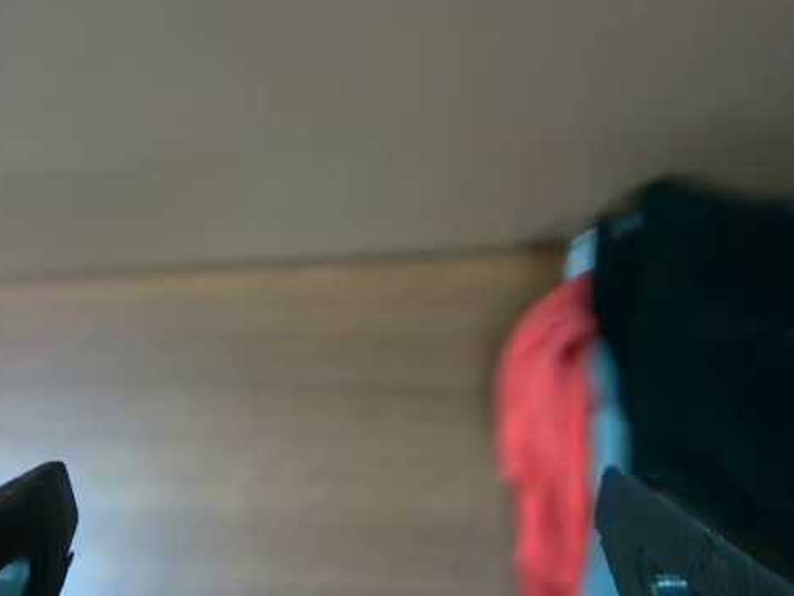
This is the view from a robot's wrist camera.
Input: How far off are the gripper fingertips from the black garment @ x=756, y=329? Round it. Write numbers in words.
Output: Twenty-nine centimetres
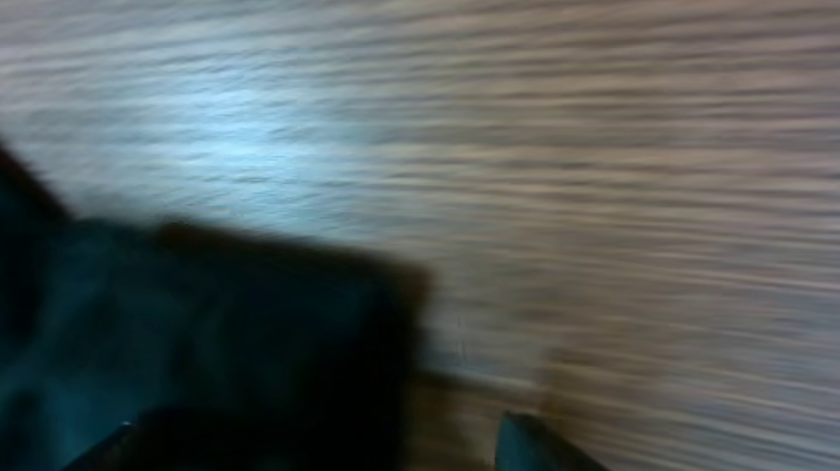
Input: How far off are the gripper fingertips from the black cloth @ x=120, y=373? Round it. Write numbers in words.
Output: Six centimetres
